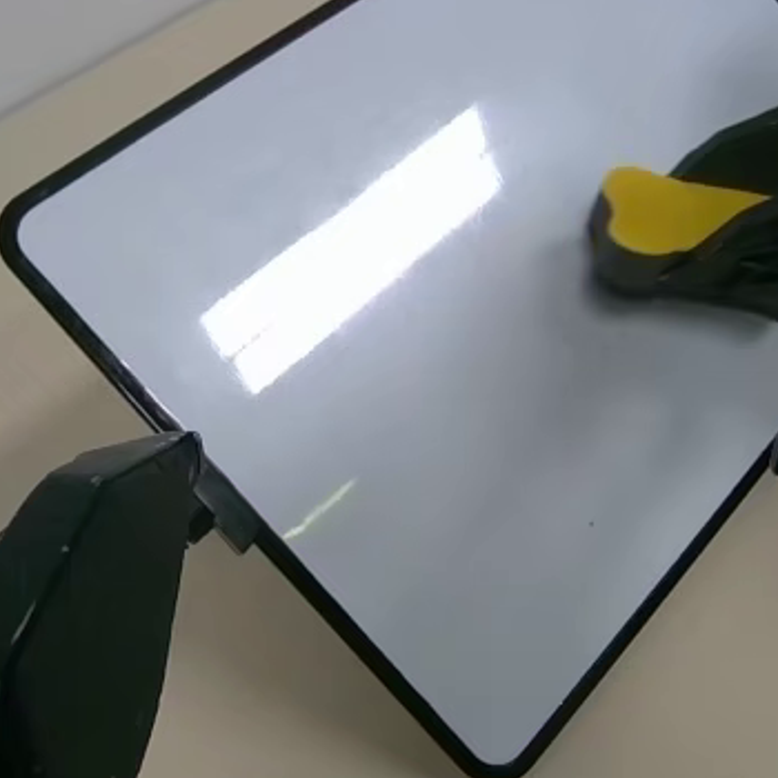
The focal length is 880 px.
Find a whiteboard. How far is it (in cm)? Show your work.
Position in the image: (323, 263)
Endpoints: (305, 26), (730, 500)
Size in pixels = sqrt((730 - 305)^2 + (500 - 26)^2) = 637 px
True size: about 19.3 cm
Distance from the camera = focal length * true size / size in pixels = 880 * 19.3 / 637 = 26.7 cm
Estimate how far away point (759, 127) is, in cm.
24.6
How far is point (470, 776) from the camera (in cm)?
22.8
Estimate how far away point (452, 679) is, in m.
0.23
